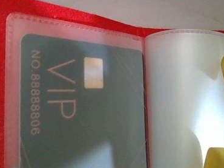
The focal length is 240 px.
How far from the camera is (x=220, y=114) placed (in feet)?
0.345

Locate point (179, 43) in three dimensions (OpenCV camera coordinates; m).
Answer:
(0.030, -0.018, 0.105)

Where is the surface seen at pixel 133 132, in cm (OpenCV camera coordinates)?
(0.8, 1.8, 9.2)

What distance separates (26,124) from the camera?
67 millimetres

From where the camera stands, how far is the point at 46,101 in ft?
0.233

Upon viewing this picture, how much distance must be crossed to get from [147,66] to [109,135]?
3.6cm

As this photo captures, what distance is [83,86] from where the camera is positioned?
0.080m

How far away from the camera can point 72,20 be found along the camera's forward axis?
0.263 feet

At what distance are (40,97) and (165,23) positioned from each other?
0.076 metres

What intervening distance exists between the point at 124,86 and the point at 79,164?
1.28 inches

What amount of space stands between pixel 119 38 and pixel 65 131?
0.043m

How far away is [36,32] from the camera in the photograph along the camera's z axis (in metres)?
0.071

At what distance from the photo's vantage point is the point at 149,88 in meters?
0.102

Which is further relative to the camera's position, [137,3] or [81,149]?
[137,3]

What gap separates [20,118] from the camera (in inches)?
2.59

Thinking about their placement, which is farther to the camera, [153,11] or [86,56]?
[153,11]

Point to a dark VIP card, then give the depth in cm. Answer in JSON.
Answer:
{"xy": [90, 127], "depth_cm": 8.0}
